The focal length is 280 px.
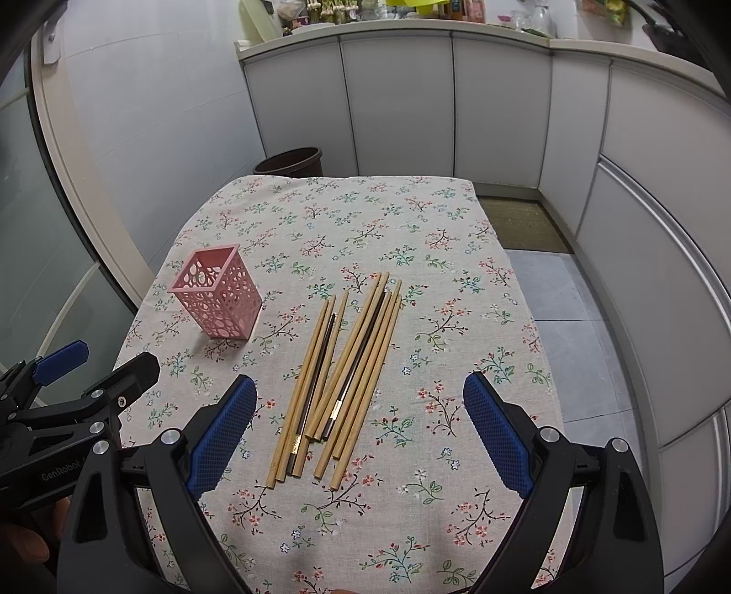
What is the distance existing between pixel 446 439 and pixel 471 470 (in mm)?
39

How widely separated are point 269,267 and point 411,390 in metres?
0.294

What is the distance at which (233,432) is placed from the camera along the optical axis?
8.5cm

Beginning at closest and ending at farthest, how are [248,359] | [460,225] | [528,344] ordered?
1. [528,344]
2. [248,359]
3. [460,225]

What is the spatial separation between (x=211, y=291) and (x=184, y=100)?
0.743 meters

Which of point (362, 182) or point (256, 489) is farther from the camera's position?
point (362, 182)

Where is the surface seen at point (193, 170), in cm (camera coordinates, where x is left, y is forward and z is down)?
(50.2, 66.9, -39.9)

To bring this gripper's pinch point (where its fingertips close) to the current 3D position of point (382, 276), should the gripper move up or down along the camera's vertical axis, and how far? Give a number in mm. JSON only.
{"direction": "up", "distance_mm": 73}

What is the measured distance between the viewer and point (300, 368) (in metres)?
0.307

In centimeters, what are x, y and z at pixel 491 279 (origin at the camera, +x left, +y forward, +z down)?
(-18.0, 35.5, -3.2)

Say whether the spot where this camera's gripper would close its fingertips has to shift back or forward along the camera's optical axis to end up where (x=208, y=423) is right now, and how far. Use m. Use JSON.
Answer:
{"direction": "back", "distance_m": 0.056}

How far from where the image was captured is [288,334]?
34.2cm

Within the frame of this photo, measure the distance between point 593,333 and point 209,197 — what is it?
48.91 inches

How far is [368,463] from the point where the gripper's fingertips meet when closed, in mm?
144

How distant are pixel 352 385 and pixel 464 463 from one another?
0.136m

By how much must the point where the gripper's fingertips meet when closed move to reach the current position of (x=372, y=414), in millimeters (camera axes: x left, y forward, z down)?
(-10, 130, 72)

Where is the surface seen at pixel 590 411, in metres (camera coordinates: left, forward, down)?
(-0.551, 0.466, 0.260)

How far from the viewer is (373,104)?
2.834ft

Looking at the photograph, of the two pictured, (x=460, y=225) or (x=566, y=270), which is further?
(x=566, y=270)

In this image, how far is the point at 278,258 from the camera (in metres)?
0.444

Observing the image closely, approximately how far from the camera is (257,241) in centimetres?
48.8

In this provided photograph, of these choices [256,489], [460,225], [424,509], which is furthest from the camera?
[460,225]

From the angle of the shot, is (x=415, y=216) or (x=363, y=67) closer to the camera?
(x=415, y=216)

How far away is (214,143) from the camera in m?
0.738

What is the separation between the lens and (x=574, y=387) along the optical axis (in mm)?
518

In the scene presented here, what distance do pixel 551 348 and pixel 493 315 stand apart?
44.9 centimetres

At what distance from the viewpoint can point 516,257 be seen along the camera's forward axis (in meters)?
0.840
